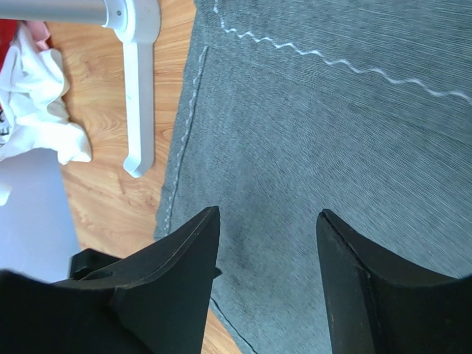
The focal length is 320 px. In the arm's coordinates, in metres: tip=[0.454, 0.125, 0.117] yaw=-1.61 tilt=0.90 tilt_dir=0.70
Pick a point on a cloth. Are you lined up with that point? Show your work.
Cloth: at (384, 111)
Where the gripper would land if lowered straight down: (355, 173)
Error right in the image ~ 0.017 m
Error up in the image ~ 0.043 m
Image right, in the arm's axes = (cos(yaw), sin(yaw)) = (cos(-1.61), sin(-1.61)) = (-0.039, -0.999)
Image up, in the arm's axes = (-sin(yaw), cos(yaw)) = (0.999, -0.039)
Move = error right * image right + error up * image up = 0.017 * (-0.039, -0.999) + 0.043 * (0.999, -0.039) = (0.042, -0.019) m
New position = tip + move = (0.454, 0.125) + (0.042, -0.019) = (0.496, 0.106) m
Distance to move = sqrt(0.042**2 + (-0.019)**2) = 0.046 m
Lined up (within 0.02 m)? 0.046 >= 0.02, so no
